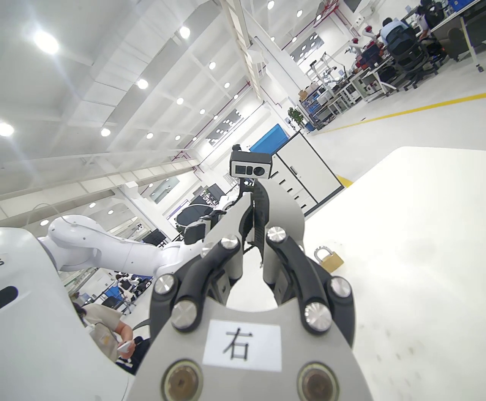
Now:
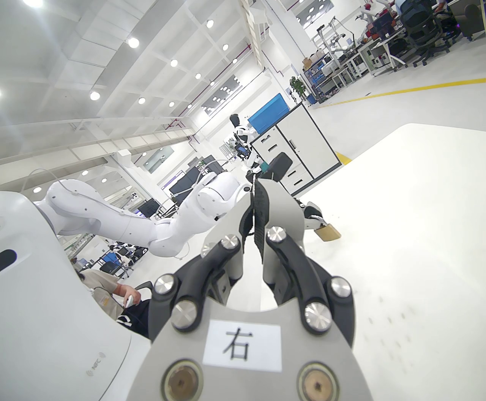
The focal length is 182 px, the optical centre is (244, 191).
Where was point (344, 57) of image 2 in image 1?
[337, 87]
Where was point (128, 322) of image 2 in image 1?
[129, 363]
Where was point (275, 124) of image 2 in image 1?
[276, 152]
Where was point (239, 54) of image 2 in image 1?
[240, 90]
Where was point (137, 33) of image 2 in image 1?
[146, 75]
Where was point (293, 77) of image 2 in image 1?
[290, 108]
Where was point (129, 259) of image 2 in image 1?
[131, 294]
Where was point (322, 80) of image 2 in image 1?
[318, 109]
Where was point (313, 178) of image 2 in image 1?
[316, 203]
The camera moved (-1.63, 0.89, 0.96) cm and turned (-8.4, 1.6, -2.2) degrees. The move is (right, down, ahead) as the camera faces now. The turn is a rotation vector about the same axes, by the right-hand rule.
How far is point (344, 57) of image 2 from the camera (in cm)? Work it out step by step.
Match in image 1: (337, 87)
Lens distortion: too large to triangulate
Depth ~ 496.6 cm
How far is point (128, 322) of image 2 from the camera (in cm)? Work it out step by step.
Match in image 1: (129, 363)
Lens distortion: too large to triangulate
Depth ~ 93.9 cm
